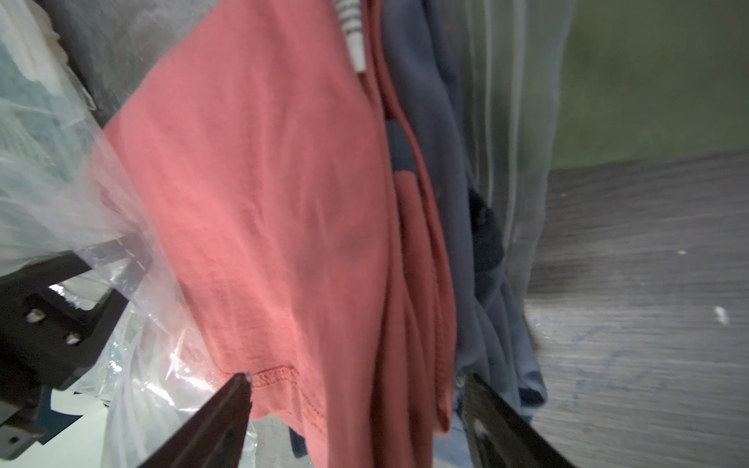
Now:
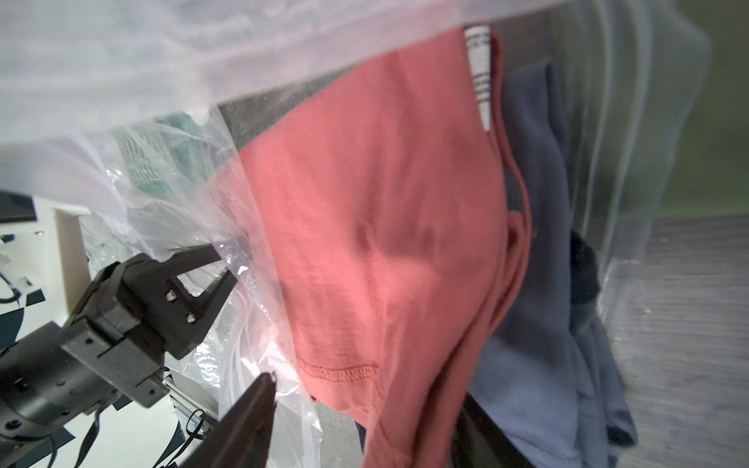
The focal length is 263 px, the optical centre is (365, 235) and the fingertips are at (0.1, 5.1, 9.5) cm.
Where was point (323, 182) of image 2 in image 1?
[198, 157]
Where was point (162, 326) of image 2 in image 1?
[27, 354]
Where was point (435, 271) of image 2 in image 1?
[327, 253]
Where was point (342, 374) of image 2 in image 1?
[256, 379]
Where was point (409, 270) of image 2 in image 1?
[301, 255]
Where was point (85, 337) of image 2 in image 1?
out of view
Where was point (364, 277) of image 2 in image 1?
[261, 268]
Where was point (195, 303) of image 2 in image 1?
[83, 319]
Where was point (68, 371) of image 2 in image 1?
out of view
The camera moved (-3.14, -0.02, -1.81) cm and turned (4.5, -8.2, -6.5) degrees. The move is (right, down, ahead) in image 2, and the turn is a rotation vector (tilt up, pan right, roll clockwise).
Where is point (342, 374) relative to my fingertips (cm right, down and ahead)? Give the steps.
In image 1: (256, 379)
Lens distortion: small
With the camera's turn undone = (256, 379) rotated by (-4.5, 8.2, 6.5) degrees = (278, 387)
Shift in x = 278 - 342 = -64 px
Pixels from centre = 278 - 365 = -87 px
Depth = (focal length × move right - pixels from centre × move ahead) / shift = (263 × (-3.14) - (-87) × (-1.81)) / (-64) = (-825.82 - 157.47) / (-64) = -983.29 / (-64) = 15.4 cm
Right of the camera ≈ -1.4 cm
Down from the camera ≈ 7.6 cm
Offset = (right, down, depth) - fingertips = (-1.4, 7.6, 15.4) - (0.1, 5.1, 9.5) = (-1.5, 2.5, 5.9) cm
If I closed now, would that point be between the fingertips? no
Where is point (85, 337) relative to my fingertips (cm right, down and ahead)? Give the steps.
In image 1: out of view, so can't triangulate
Depth ≈ 13.1 cm
Right of the camera ≈ -14.1 cm
Down from the camera ≈ 4.8 cm
Offset = (right, down, depth) - fingertips = (-14.1, 4.8, 13.1) - (0.1, 5.1, 9.5) = (-14.2, -0.3, 3.6) cm
If I closed now, would that point be between the fingertips? no
